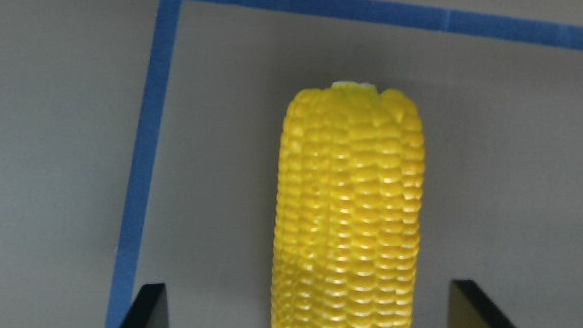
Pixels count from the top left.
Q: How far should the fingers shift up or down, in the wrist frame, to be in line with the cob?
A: I'd say 2.8 cm up.
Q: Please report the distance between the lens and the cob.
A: 14.3 cm or so.
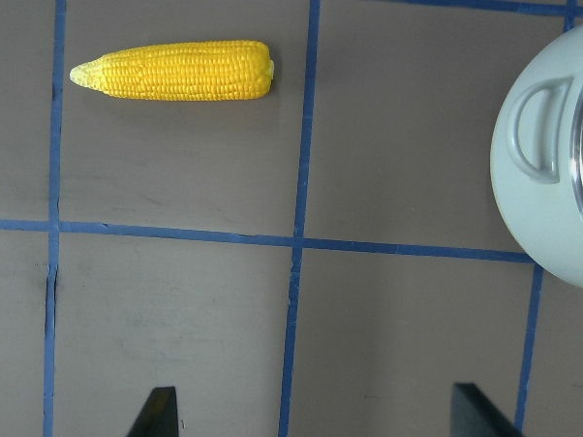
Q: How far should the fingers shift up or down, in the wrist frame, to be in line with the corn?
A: I'd say 17.2 cm up.
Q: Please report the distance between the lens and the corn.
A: 38.3 cm or so.
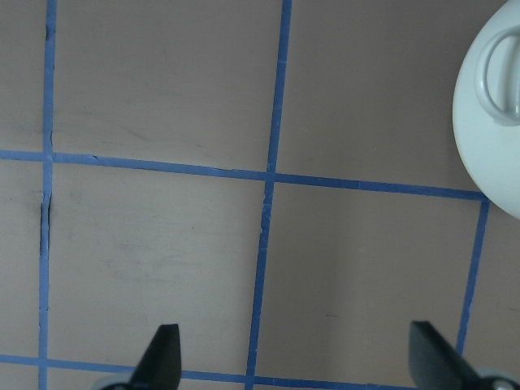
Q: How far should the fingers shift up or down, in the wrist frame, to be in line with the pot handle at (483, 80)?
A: I'd say 13.1 cm up.
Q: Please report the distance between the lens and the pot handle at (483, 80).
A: 27.8 cm or so.
